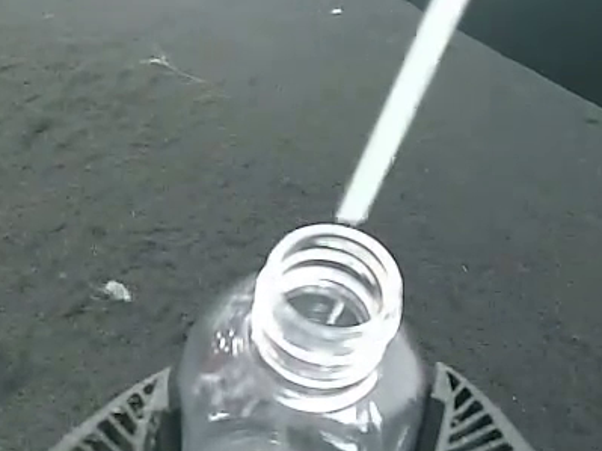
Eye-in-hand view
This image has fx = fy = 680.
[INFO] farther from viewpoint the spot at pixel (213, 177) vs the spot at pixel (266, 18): the spot at pixel (266, 18)
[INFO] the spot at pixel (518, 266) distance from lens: 32 centimeters
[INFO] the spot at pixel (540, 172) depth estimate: 37 centimeters
